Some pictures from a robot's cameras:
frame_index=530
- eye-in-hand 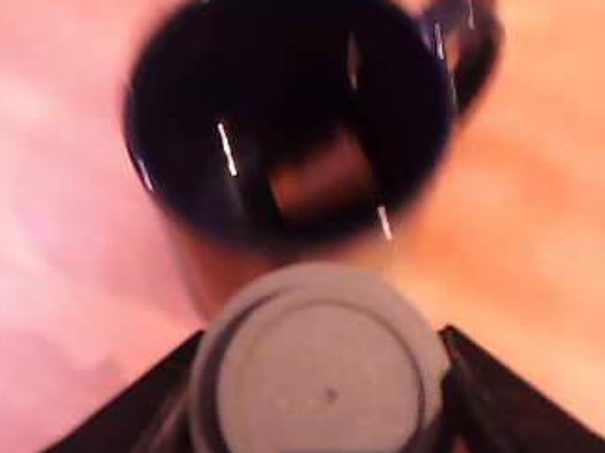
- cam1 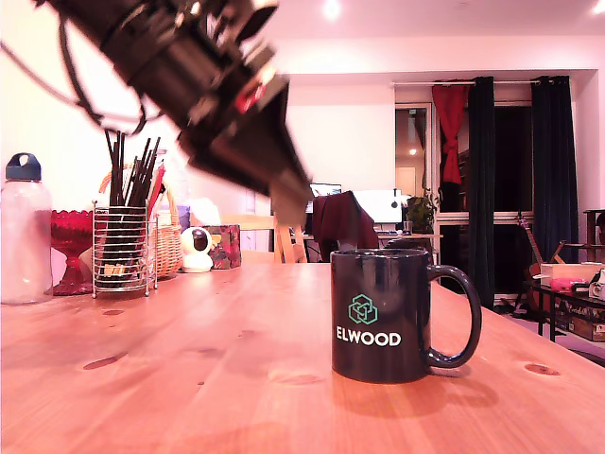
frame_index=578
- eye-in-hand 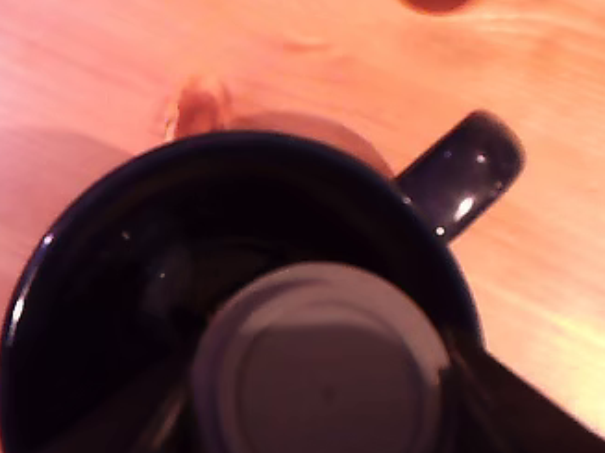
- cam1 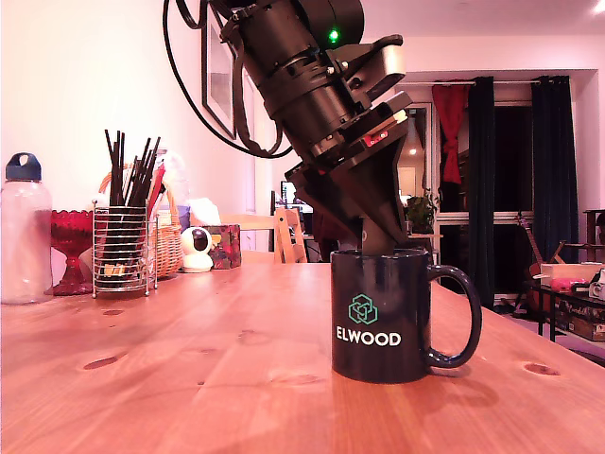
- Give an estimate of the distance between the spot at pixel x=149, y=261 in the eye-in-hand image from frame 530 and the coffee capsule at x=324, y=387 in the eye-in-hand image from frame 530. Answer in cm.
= 18.7
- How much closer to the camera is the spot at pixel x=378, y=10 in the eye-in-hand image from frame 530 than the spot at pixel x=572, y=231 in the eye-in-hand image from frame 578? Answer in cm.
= 3.3
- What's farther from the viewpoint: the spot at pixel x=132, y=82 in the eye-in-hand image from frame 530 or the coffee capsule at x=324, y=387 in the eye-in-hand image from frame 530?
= spot at pixel x=132, y=82 in the eye-in-hand image from frame 530
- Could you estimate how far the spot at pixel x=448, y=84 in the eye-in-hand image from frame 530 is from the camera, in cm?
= 20.1
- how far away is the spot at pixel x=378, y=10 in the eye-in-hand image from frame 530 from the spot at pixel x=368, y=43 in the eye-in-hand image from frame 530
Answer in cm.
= 1.3
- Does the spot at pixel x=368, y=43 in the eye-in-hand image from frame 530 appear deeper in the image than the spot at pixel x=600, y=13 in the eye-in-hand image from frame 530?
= no
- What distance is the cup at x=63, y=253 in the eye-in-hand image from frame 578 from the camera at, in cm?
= 14.2
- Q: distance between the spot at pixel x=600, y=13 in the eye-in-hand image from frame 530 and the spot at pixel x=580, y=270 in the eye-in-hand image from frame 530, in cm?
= 10.7
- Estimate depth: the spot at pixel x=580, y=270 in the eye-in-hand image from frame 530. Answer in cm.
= 28.6
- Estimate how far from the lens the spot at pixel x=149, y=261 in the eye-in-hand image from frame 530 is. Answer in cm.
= 28.5
